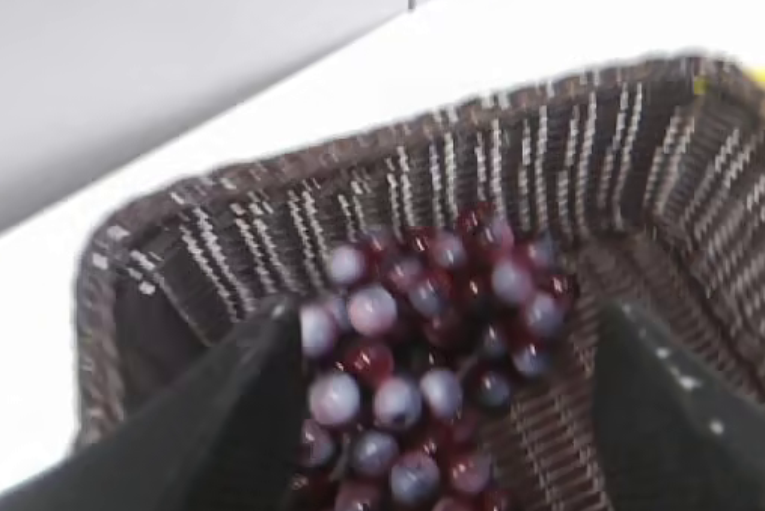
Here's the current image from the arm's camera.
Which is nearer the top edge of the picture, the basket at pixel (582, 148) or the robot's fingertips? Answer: The basket at pixel (582, 148)
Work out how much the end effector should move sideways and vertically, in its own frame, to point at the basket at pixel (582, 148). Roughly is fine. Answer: Right 7 centimeters; down 5 centimeters
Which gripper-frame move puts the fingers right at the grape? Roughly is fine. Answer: Left 0 centimeters; down 14 centimeters; forward 18 centimeters
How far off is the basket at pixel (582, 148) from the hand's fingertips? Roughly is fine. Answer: ~26 centimeters
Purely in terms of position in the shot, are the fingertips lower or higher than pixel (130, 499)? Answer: Higher
